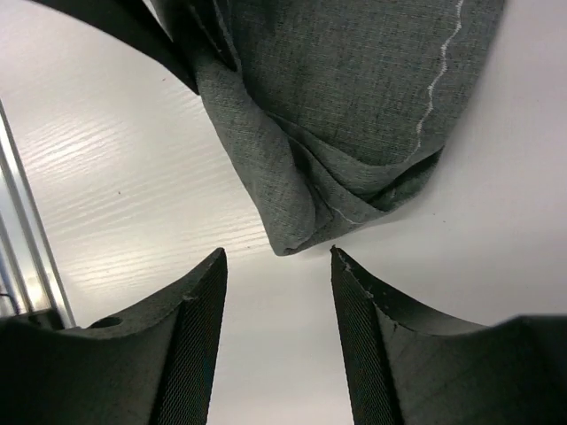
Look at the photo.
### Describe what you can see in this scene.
A dark grey-green cloth with a line of pale stitching lies folded on a pale surface. Two black gripper fingers reach in from the bottom edge, and another dark, pointed shape comes in at the top left. A blurry metallic strip runs along the left side.

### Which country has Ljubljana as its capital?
Ljubljana is the capital of Slovenia.

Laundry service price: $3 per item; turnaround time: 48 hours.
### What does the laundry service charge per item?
$3 per item

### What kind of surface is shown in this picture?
A plain, pale, smooth surface

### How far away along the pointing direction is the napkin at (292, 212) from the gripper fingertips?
4.8 cm.

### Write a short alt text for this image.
Black gripper fingers point toward a folded dark cloth on a pale surface.

